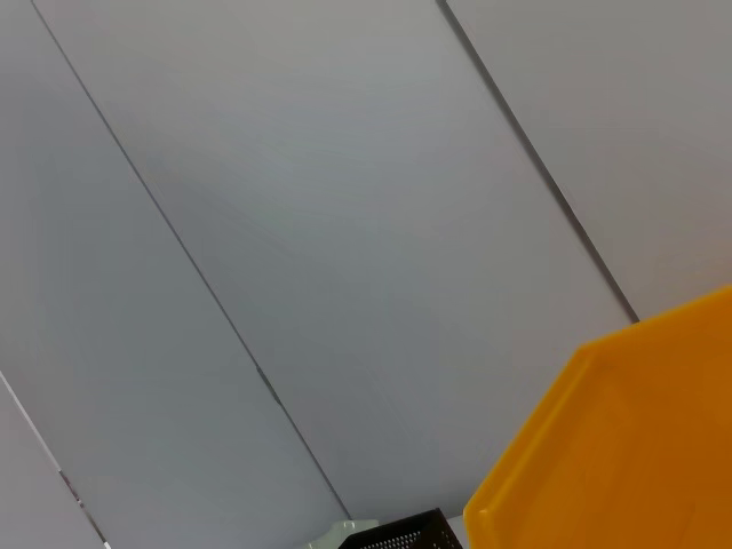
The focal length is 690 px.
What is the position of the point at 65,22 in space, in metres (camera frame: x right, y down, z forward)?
(-0.310, -0.256, 0.704)

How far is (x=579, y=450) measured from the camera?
1.226 ft

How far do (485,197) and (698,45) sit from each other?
0.176 meters

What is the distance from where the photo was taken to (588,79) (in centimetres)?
46.5

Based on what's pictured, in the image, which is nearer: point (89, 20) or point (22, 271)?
point (89, 20)

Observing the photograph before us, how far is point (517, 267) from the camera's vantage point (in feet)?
1.778

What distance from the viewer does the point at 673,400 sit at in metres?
0.423

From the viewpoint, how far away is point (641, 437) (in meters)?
0.428

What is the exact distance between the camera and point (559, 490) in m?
0.345

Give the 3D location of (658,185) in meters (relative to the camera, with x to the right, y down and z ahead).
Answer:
(0.190, -0.060, 0.465)

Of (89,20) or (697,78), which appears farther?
(89,20)

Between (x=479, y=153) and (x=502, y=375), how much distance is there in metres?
0.189

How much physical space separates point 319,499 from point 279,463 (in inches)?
2.32

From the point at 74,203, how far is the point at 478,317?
0.488 metres

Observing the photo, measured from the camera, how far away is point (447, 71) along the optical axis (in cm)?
51.6

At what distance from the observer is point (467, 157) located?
53.2 cm

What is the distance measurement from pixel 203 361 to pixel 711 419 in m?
0.533

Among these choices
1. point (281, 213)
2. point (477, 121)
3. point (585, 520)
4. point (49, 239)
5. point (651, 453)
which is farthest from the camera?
point (49, 239)

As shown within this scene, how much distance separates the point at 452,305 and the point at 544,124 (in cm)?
17.3

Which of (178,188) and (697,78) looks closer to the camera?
(697,78)

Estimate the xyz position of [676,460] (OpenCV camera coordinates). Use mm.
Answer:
(188, 114, 433)

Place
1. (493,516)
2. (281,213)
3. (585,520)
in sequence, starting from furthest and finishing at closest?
(281,213) > (585,520) > (493,516)

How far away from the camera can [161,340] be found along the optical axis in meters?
0.798
